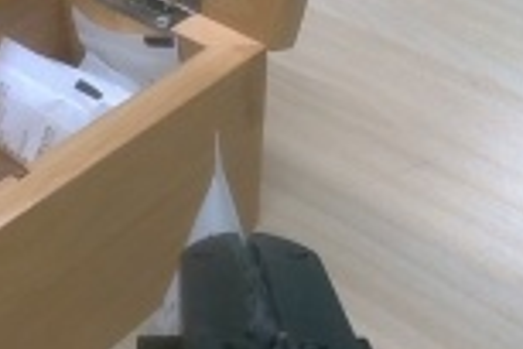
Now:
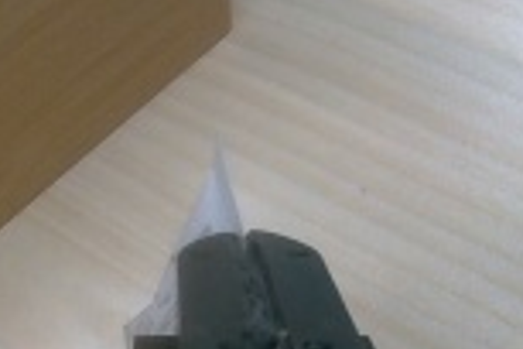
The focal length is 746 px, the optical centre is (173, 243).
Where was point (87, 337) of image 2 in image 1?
out of view
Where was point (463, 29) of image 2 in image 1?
[448, 240]
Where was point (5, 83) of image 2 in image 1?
[81, 285]
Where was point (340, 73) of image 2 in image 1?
[346, 272]
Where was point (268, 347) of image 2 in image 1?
on the gripper
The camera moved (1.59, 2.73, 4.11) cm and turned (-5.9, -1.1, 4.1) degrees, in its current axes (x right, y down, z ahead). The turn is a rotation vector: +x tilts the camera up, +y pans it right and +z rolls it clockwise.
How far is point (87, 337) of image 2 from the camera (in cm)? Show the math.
Same point in image 1: out of view, so can't triangulate
Estimated depth ≈ 16.7 cm
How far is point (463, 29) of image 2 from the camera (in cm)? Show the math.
Same point in image 1: (448, 240)
Lens distortion: small
With the camera's turn undone = (448, 240) rotated by (5.9, 1.1, -4.1) degrees = (463, 142)
Disparity in y = 142 − 29 = 113 px
Pixels from centre = 142 − 243 = -101 px
Depth = (focal length × move down − pixels from centre × move ahead) ÷ disparity = (746 × 2.73 − (-101) × 4.11) ÷ 113 = (2036.58 − (-415.11)) ÷ 113 = 2451.69 ÷ 113 = 21.7 cm
